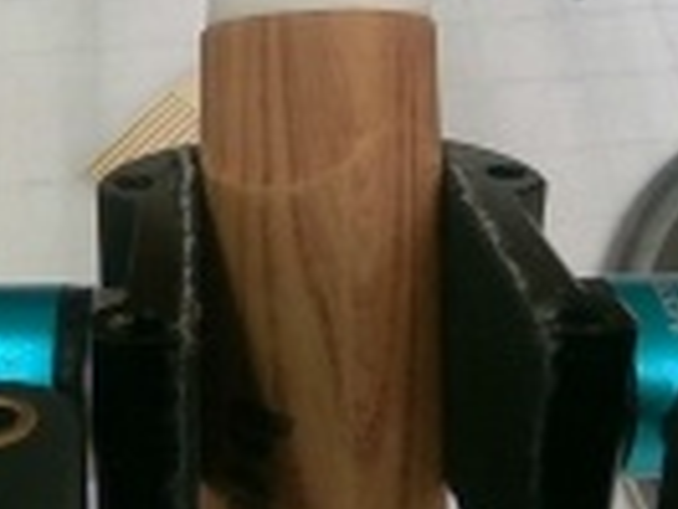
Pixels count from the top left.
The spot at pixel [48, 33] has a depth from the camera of 277 mm.
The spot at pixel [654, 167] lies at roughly 265 mm from the camera.
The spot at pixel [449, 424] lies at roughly 91 mm from the camera.
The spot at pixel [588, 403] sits 75 mm from the camera.
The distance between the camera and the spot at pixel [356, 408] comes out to 87 mm.
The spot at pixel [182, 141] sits 254 mm from the camera.
